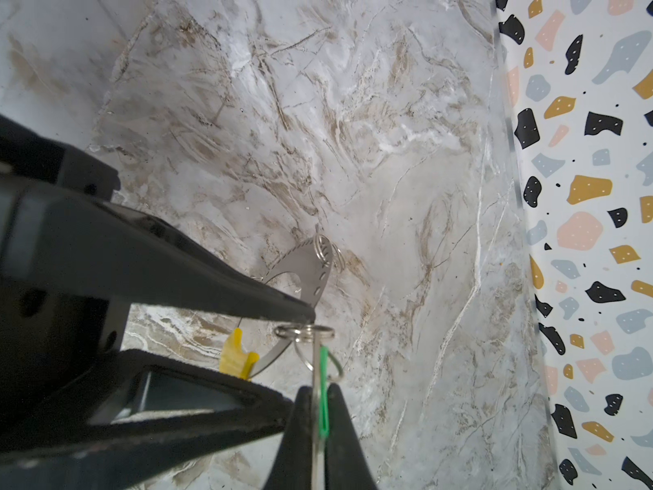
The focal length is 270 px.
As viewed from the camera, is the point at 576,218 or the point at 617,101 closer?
the point at 617,101

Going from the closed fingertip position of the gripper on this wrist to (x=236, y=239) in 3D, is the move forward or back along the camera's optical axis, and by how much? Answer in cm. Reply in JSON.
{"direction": "forward", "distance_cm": 21.4}

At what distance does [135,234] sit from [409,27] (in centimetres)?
45.7

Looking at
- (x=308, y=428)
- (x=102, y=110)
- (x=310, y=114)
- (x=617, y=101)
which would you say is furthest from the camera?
(x=617, y=101)

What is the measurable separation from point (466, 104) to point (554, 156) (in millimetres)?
167

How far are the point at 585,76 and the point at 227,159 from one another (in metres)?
0.501

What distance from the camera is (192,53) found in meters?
0.287

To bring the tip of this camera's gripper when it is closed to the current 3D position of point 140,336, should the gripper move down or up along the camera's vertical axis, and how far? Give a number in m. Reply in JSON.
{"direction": "down", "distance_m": 0.038}

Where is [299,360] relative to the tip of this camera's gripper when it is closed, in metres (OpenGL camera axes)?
(-0.030, -0.084, -0.243)

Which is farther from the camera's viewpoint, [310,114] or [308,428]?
[310,114]

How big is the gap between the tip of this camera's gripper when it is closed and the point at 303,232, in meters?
0.252

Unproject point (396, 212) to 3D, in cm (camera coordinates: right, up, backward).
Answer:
(9.7, 4.2, -38.6)

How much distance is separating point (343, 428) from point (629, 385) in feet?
1.954

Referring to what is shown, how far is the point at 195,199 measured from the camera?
0.292 m

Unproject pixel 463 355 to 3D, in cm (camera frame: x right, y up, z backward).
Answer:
(21.2, -16.0, -43.5)

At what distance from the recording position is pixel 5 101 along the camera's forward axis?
0.234 metres

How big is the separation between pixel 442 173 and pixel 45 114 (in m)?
0.465

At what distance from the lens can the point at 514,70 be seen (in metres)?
0.471

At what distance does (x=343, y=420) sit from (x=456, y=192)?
0.417 meters

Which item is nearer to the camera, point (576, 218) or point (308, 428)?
point (308, 428)

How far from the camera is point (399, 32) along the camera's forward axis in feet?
1.252

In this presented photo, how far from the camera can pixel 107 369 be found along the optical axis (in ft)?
0.330

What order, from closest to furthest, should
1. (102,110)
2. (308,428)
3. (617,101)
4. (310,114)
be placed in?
(308,428) → (102,110) → (310,114) → (617,101)

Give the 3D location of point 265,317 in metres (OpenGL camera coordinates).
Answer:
(-0.020, -0.022, -0.089)

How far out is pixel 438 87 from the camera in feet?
1.339

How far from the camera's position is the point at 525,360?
0.488 meters

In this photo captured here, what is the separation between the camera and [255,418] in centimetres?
9.0
